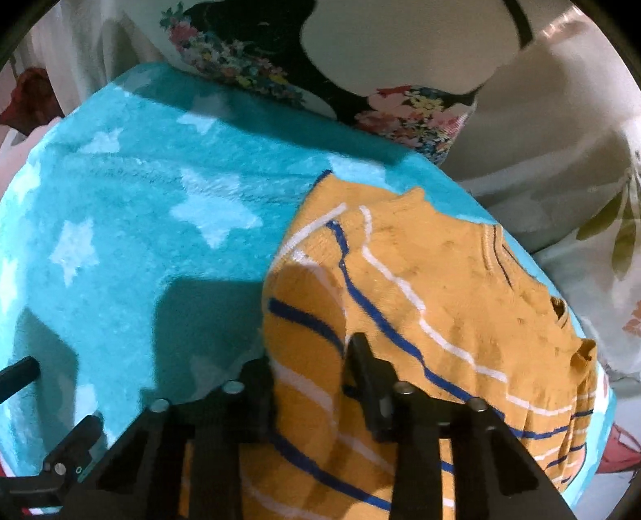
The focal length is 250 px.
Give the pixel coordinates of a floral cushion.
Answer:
(237, 62)

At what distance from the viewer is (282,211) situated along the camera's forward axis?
0.15m

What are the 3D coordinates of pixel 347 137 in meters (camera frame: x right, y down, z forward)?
(0.021, -0.095, 0.178)

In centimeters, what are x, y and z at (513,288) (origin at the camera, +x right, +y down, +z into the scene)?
(15.0, 1.9, 15.2)

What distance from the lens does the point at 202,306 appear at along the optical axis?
0.401 ft

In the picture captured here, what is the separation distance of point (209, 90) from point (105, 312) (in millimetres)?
203

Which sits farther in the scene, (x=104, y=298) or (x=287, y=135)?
(x=287, y=135)

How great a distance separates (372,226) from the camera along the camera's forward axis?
13.3 cm

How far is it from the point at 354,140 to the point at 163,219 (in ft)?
0.48

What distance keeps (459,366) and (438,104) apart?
0.17 metres

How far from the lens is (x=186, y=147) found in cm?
15.3

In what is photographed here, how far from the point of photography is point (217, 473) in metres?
0.04

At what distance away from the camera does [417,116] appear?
150 millimetres

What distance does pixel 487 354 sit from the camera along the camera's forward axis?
0.12 metres

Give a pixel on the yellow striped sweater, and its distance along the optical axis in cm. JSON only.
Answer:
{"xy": [421, 287], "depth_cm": 13.2}

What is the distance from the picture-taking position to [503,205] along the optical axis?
228 millimetres

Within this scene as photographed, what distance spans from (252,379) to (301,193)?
0.362ft

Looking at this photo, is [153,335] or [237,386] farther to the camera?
[153,335]

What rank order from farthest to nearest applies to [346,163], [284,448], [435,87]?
1. [346,163]
2. [435,87]
3. [284,448]
